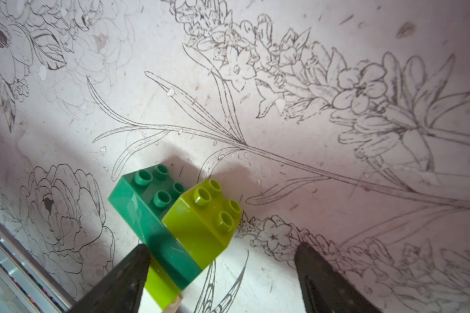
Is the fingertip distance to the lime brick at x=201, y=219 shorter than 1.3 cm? nope
